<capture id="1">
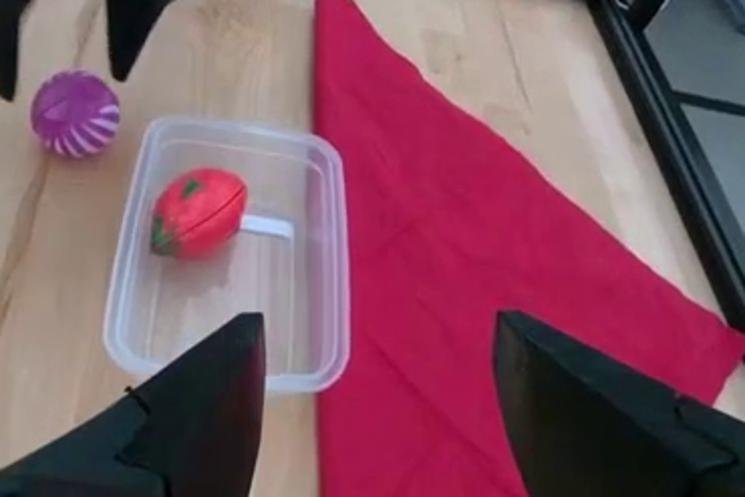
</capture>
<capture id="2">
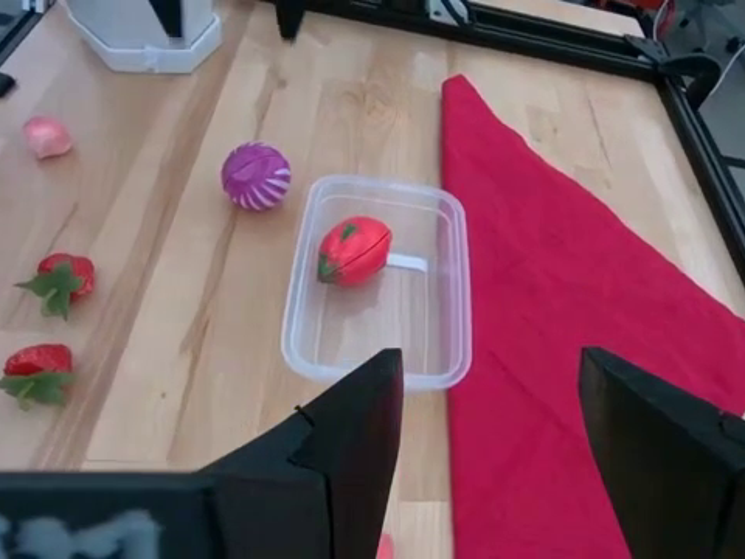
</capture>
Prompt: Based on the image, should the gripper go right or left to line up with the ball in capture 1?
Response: left

